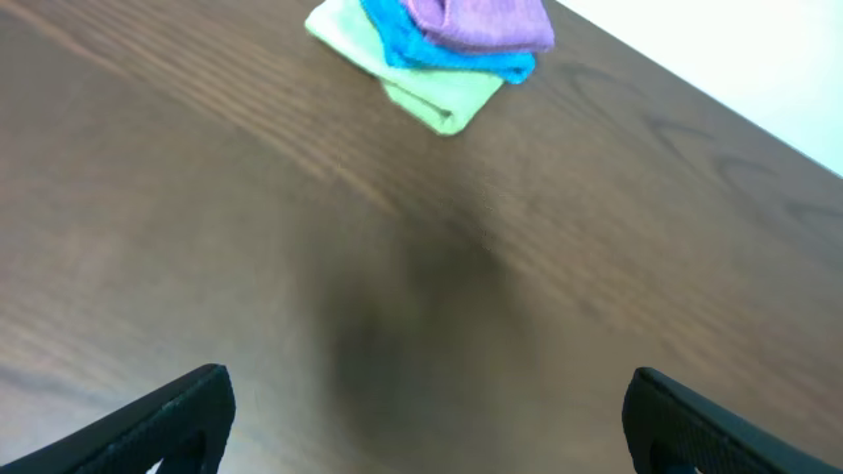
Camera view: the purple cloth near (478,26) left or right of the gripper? right
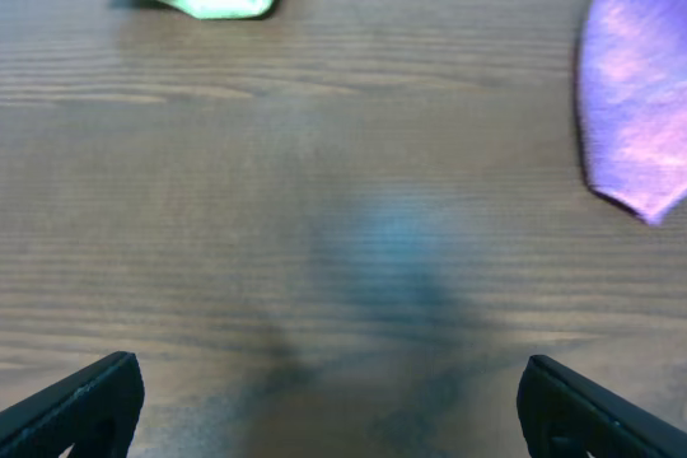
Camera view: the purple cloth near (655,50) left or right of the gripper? right
